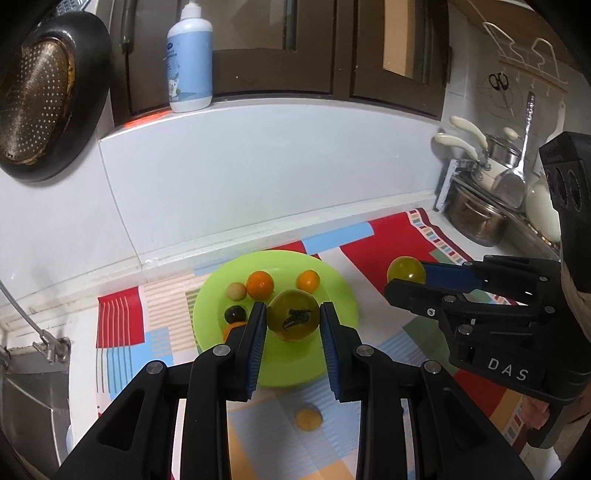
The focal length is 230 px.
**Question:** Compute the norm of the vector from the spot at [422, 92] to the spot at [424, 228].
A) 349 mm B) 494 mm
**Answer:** A

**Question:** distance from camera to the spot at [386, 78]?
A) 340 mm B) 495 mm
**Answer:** A

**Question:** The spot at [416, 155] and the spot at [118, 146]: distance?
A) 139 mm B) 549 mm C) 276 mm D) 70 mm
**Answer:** B

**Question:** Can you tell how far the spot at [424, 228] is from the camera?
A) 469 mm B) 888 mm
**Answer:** A

